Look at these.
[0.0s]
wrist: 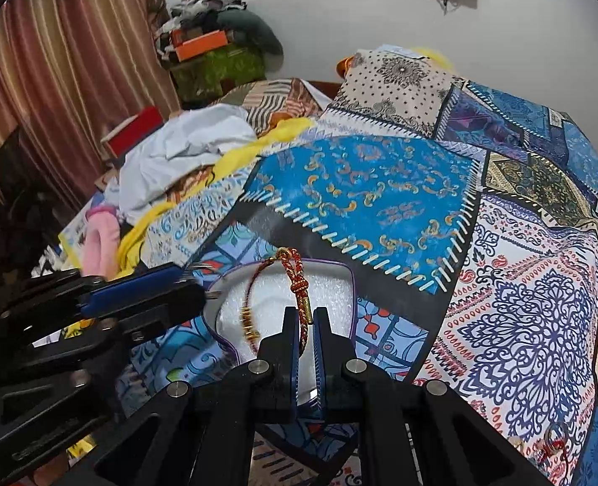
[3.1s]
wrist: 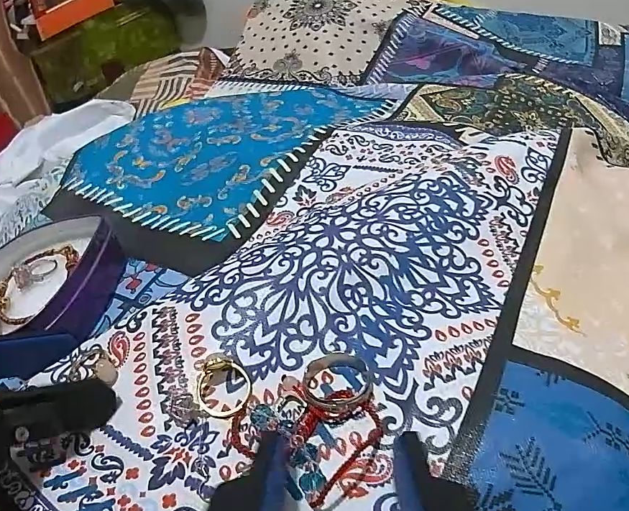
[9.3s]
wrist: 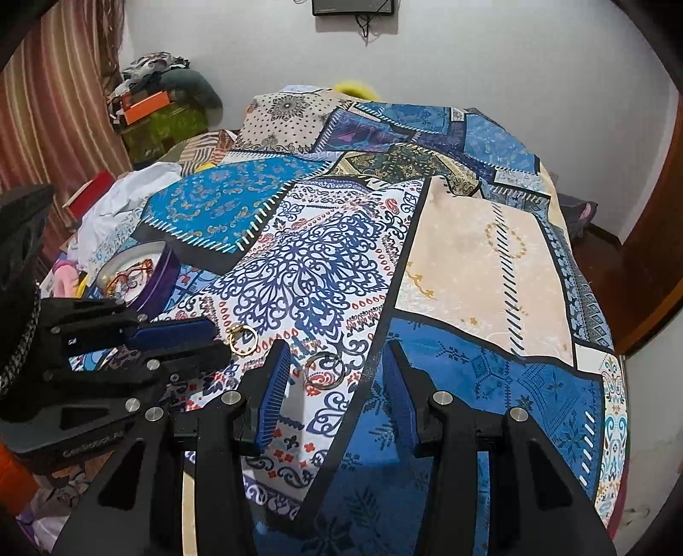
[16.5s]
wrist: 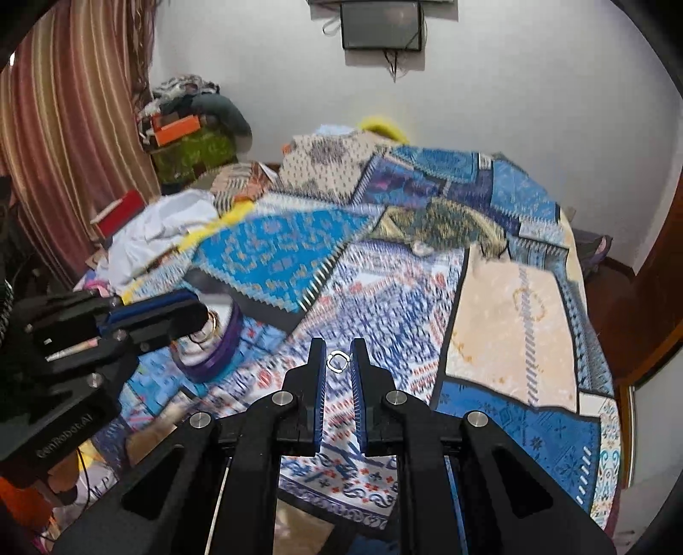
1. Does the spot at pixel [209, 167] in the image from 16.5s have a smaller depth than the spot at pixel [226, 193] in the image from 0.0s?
No
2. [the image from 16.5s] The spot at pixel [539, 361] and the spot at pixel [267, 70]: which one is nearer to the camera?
The spot at pixel [539, 361]
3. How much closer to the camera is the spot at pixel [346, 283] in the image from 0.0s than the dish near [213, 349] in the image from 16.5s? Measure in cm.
8 centimeters
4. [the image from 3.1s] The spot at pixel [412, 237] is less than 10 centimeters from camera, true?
No
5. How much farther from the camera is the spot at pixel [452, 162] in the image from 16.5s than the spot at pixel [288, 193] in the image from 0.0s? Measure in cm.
43 centimeters
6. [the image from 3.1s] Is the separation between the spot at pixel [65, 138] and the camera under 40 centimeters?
No
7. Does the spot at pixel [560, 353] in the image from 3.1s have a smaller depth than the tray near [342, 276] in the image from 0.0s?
Yes
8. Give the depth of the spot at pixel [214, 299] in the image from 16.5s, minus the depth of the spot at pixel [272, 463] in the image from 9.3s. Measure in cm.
19 centimeters
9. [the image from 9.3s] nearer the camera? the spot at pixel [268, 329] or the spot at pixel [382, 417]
The spot at pixel [382, 417]
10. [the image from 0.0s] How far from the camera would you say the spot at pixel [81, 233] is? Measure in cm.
61 centimeters
